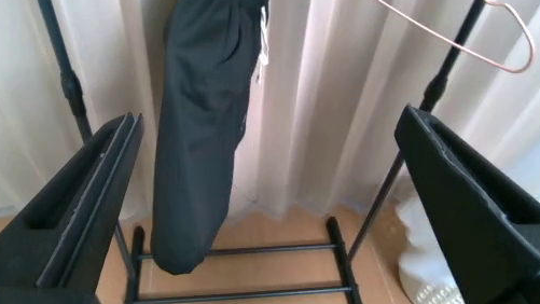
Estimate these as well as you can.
Hey, which is nearer the camera, the point at (277, 106) or the point at (298, 152)?
the point at (277, 106)
Give me the depth of the point at (223, 286). [m]
1.25m
Depth of the point at (250, 114) from the viewer in m?
1.07m
The point at (288, 201) is how far from the camera in m?
1.40m
How big is the depth gap between the point at (240, 287) and the point at (146, 93) in m?
0.34m
